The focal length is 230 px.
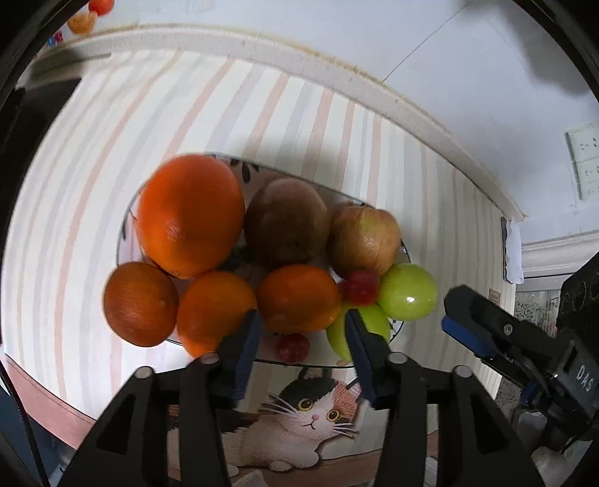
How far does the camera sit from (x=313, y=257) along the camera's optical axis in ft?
0.555

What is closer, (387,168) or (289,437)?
(289,437)

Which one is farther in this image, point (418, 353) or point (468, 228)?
point (468, 228)

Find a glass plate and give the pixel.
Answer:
(396, 328)

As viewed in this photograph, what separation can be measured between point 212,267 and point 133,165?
15.2cm

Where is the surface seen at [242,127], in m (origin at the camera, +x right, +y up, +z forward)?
(-0.062, 0.136, 0.214)

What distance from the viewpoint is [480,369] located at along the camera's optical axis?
0.319 metres

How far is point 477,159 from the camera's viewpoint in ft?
1.014

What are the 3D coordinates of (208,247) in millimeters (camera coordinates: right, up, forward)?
(-53, 4, 124)

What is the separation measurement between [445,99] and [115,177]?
1.388 ft

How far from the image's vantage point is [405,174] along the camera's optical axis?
284 millimetres

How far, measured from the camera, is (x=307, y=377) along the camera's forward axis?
0.206 m

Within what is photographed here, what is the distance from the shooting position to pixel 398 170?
0.280 m

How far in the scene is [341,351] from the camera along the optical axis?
18.0cm

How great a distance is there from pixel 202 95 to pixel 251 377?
30.6 cm

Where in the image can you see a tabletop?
(93,157)

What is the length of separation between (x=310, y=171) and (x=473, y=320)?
0.205 m

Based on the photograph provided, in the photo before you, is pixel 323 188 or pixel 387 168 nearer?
pixel 323 188

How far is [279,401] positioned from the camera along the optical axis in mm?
193
